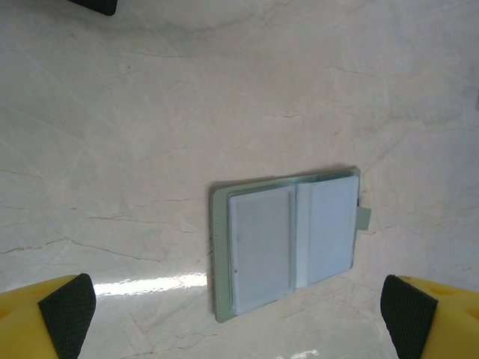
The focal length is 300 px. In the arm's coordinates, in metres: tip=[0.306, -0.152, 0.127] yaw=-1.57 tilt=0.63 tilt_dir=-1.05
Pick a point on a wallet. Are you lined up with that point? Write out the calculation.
Wallet: at (283, 232)
Spot straight below the gripper: (142, 214)
Offset right in the image ≈ 0.107 m
Offset up in the image ≈ -0.029 m
Image right, in the arm's axes = (cos(yaw), sin(yaw)) = (cos(-1.57), sin(-1.57)) = (0.001, -1.000)
Image up, in the arm's axes = (-sin(yaw), cos(yaw)) = (1.000, 0.001)
Move = offset right · image right + offset up · image up = 0.107 · (0.001, -1.000) + (-0.029) · (1.000, 0.001) = (-0.029, -0.107) m
Goal = tip + move = (0.306, -0.152) + (-0.029, -0.107) = (0.277, -0.259) m
Length of the move = √((-0.029)² + (-0.107)²) = 0.111 m
Lined up (within 0.02 m)? 0.111 ≥ 0.02, so no
